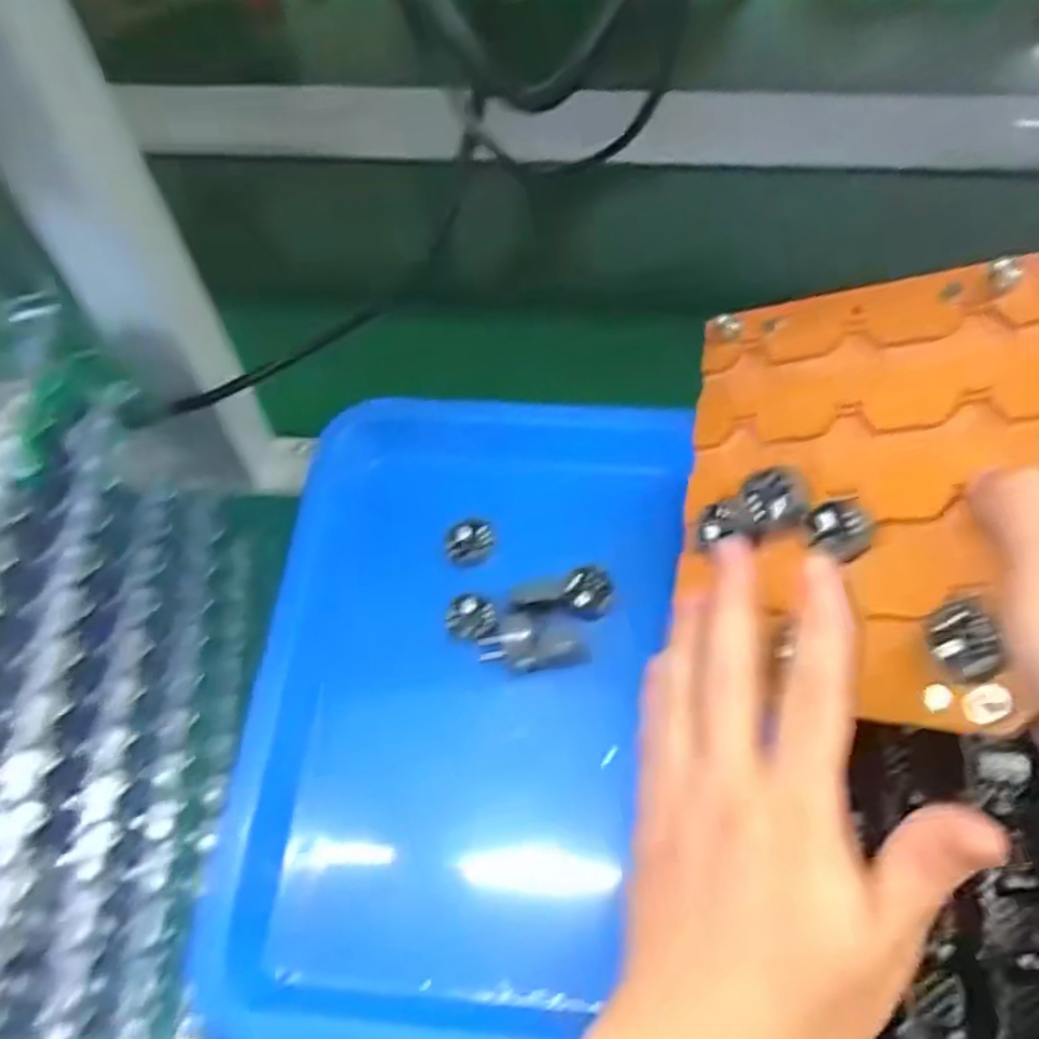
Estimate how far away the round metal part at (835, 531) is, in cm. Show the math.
Endpoints: (805, 528), (874, 528)
Real size ≈ 2.9 cm
Size in the image = 874 - 805 = 69 px
Focal length ≈ 830 px
Depth = focal length * real size / size in the image = 830 * 2.9 / 69 = 34.9 cm
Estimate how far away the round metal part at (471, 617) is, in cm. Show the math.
Endpoints: (444, 618), (498, 618)
Real size ≈ 2.9 cm
Size in the image = 498 - 444 = 54 px
Depth = focal length * real size / size in the image = 830 * 2.9 / 54 = 44.6 cm
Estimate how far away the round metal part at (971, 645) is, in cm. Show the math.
Endpoints: (946, 604), (987, 681)
Real size ≈ 3.2 cm
Size in the image = sqrt((987 - 946)^2 + (681 - 604)^2) = 87 px
Depth = focal length * real size / size in the image = 830 * 3.2 / 87 = 30.5 cm
